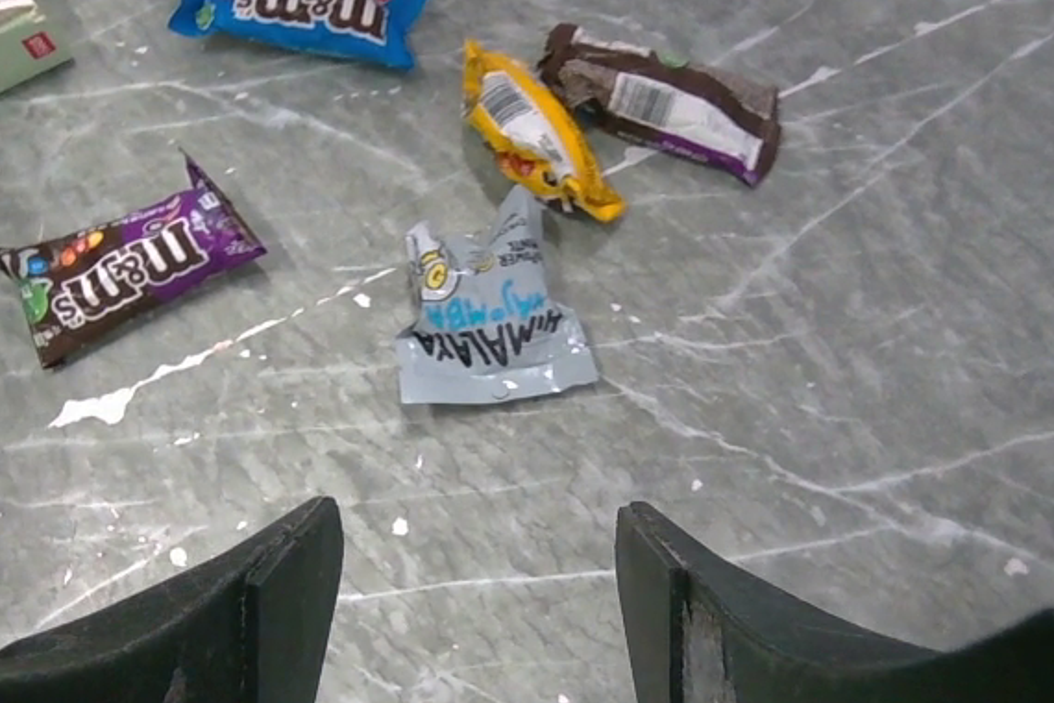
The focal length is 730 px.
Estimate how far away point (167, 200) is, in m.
0.350
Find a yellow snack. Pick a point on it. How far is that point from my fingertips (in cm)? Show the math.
Where the fingertips would meet: pixel (490, 508), depth ≈ 14.9 cm
Yellow snack: pixel (542, 152), depth ≈ 33.7 cm
Ahead = object depth − fingertip depth = 33.7 − 14.9 = 18.8 cm
Right of the fingertips ≈ 2.0 cm
Down from the fingertips ≈ -14.3 cm
Total distance = √(ahead² + right² + down²) = √(18.8² + 2.0² + (-14.3)²) = 23.7 cm
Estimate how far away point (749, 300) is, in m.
0.352
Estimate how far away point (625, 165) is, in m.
0.378
